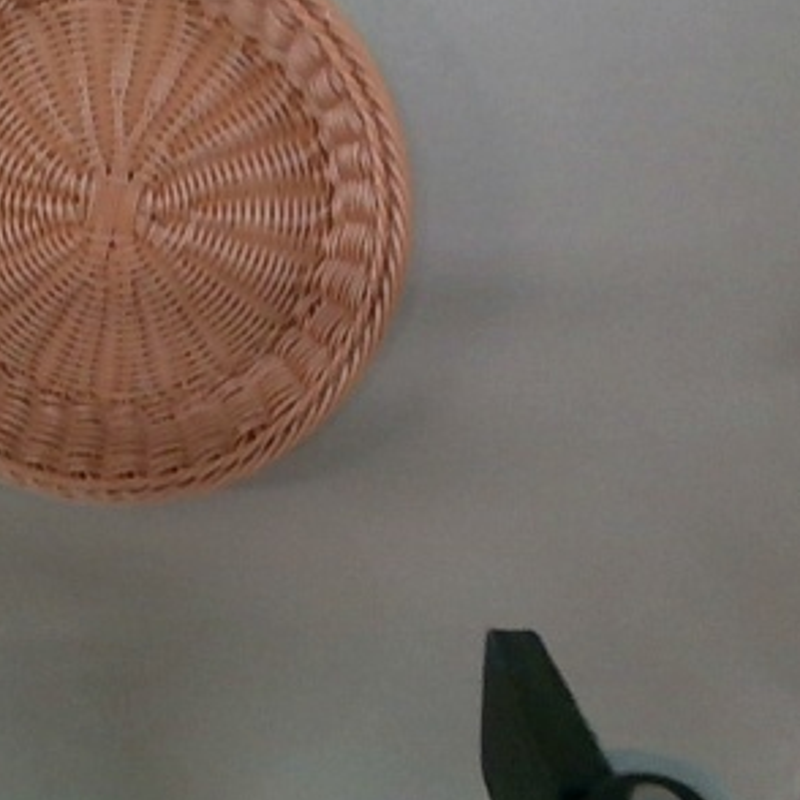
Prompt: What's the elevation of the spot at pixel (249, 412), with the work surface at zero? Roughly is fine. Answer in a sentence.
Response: Measured up from the work surface, the spot at pixel (249, 412) is at 35 mm.

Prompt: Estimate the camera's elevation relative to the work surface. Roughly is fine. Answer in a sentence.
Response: The lens's height over the work surface is 558 mm.

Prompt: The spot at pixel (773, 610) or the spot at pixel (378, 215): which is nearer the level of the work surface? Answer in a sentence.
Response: Of the spot at pixel (773, 610) and the spot at pixel (378, 215), the spot at pixel (773, 610) is lower.

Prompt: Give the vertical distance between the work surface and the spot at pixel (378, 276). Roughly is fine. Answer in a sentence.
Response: The spot at pixel (378, 276) is 57 mm above the work surface.

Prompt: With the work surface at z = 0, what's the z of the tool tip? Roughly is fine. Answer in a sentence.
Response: The tool tip's height over the work surface is 411 mm.

